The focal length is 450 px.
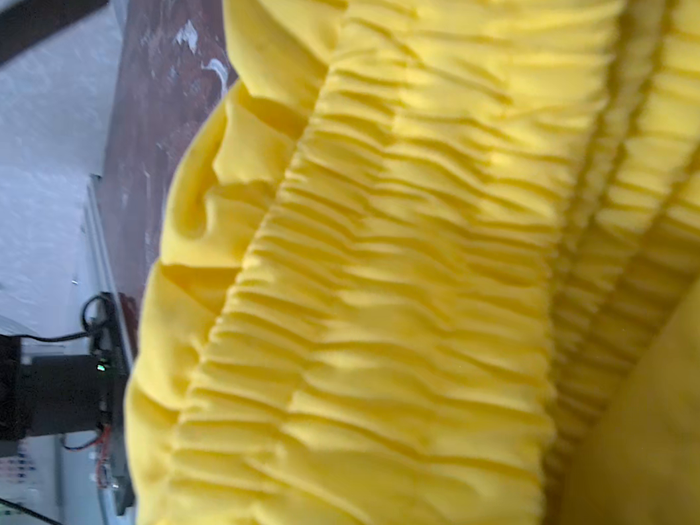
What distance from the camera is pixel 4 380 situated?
1.088 feet

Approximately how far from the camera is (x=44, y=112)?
538mm

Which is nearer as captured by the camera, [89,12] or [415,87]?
[415,87]

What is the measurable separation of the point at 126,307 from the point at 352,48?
15.34 inches

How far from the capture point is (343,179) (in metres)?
0.07

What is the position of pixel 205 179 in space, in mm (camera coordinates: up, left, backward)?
(14, 27, -83)

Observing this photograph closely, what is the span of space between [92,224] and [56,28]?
488mm

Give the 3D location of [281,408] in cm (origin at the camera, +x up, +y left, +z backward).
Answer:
(-1.9, 1.0, -6.1)

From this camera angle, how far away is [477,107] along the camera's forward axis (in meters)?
0.07

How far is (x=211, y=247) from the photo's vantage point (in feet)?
0.25

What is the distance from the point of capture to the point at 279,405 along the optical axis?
0.202ft

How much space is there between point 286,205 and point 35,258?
0.70m

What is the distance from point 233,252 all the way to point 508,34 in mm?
51

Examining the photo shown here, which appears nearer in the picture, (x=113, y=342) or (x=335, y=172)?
(x=335, y=172)

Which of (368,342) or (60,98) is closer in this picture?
(368,342)

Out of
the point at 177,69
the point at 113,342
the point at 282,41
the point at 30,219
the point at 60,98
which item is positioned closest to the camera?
the point at 282,41

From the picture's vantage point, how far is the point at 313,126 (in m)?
0.08

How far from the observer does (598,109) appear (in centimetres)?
6.5

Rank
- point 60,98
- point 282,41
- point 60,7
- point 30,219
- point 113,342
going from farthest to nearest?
1. point 30,219
2. point 60,98
3. point 113,342
4. point 60,7
5. point 282,41

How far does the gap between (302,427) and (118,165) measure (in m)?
0.47

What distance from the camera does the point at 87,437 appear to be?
1.324ft

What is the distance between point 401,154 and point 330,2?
0.03 m

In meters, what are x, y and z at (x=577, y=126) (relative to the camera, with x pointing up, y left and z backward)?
(0.018, -0.032, -0.065)
